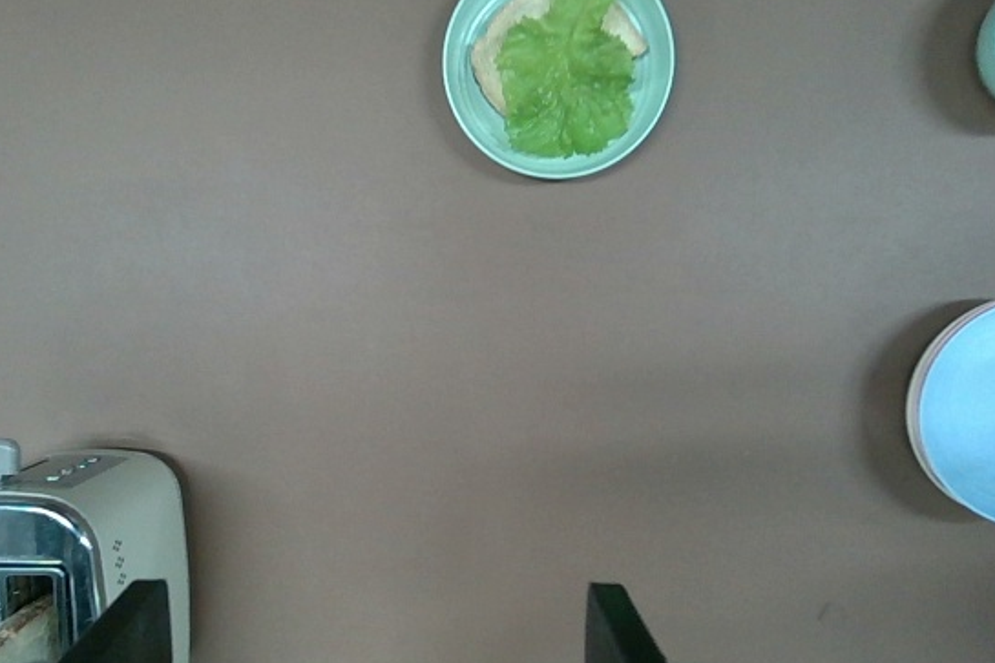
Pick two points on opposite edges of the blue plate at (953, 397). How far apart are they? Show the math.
Real span ≈ 15.4 cm
Endpoints: (953, 322), (953, 497)
Apparent span = 497 - 322 = 175 px
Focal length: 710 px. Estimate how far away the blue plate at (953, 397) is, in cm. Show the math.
Distance from the camera = focal length · real span / apparent span = 710 · 15.4 / 175 = 62.5 cm
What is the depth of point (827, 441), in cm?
65.0
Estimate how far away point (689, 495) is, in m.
0.657
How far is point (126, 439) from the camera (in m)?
0.674
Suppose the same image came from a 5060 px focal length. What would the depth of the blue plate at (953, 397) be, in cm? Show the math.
Distance from the camera = focal length · real span / apparent span = 5060 · 15.4 / 175 = 445.3 cm
